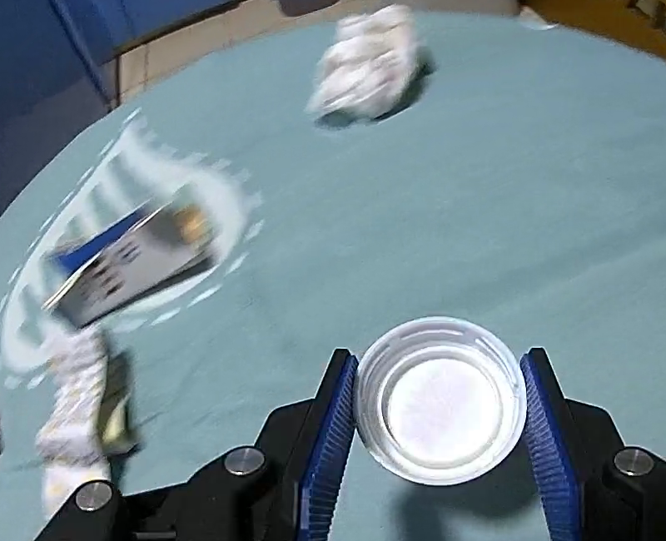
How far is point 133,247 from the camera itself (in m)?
0.212

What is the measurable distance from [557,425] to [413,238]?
0.437 feet

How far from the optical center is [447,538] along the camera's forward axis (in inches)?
5.81

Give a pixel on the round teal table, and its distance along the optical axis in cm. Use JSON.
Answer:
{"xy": [524, 176], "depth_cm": 21.4}

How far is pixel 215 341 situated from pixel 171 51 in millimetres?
1597

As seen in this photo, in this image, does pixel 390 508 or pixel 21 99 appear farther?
pixel 21 99

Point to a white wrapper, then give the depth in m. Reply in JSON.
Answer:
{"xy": [82, 419], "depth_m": 0.177}

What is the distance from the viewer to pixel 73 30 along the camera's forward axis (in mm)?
1177

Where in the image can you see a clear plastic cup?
[438, 412]

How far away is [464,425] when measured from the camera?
0.112 m

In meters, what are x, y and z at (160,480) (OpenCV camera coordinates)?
(-0.070, 0.081, 0.180)

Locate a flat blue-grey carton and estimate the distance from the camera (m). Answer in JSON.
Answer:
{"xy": [133, 268], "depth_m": 0.216}

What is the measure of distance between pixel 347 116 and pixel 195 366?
14.7 cm

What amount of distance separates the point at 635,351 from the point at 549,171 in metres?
0.093

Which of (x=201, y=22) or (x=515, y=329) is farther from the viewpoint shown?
(x=201, y=22)

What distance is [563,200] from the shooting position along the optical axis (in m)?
0.203

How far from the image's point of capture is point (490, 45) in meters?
0.269

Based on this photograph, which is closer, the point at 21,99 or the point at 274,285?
the point at 274,285

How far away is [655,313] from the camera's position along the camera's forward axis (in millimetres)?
166

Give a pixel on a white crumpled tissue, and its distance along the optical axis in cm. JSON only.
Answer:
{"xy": [365, 76], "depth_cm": 24.5}

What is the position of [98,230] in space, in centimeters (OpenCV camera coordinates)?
(-13.0, -2.0, 25.9)

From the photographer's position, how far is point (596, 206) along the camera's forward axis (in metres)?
0.197
